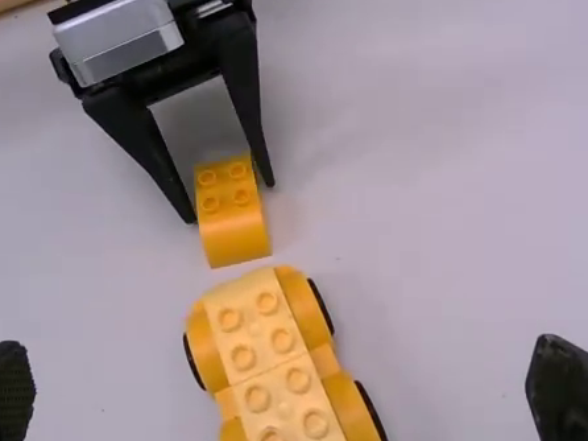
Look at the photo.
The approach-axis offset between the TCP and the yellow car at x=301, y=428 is 5.0 cm.
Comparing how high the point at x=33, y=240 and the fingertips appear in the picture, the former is higher.
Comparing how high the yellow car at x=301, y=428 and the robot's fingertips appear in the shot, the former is lower.
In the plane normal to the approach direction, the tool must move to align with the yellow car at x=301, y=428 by 0.8 cm right and 8.0 cm down.
